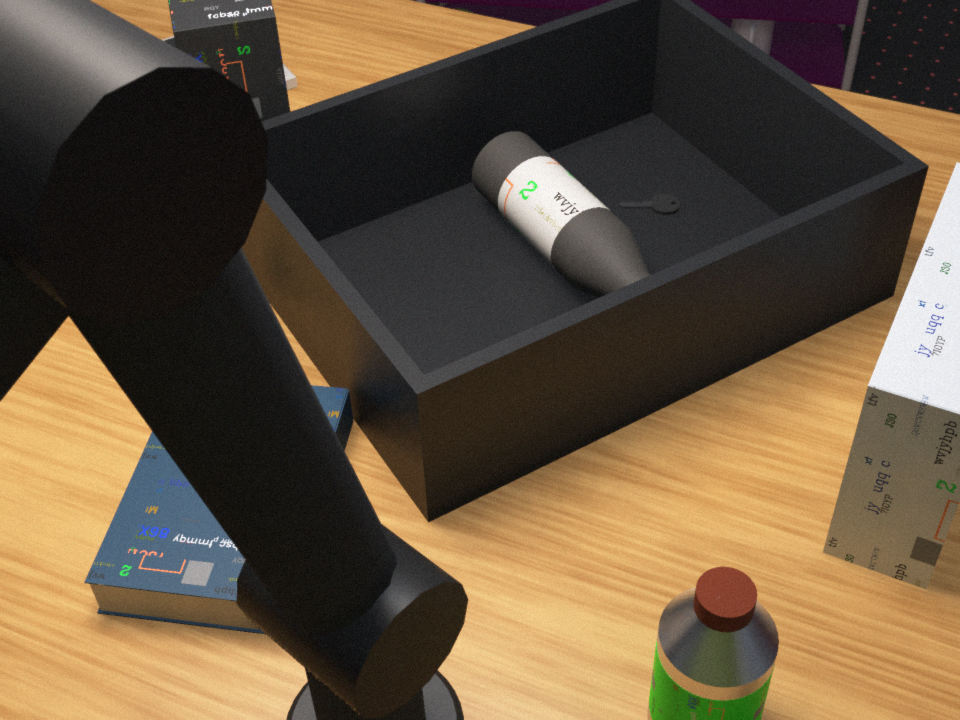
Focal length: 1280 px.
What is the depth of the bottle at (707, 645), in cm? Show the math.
Physical size ≈ 6.0 cm
Opposite edges: (657, 639), (776, 654)
Apparent size = √((776 - 657)² + (654 - 639)²) = 120 px
Distance = focal length × physical size / apparent size = 1280 × 6.0 / 120 = 64.0 cm
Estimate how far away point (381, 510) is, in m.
0.829
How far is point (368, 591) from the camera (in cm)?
54.8
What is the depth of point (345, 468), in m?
0.502
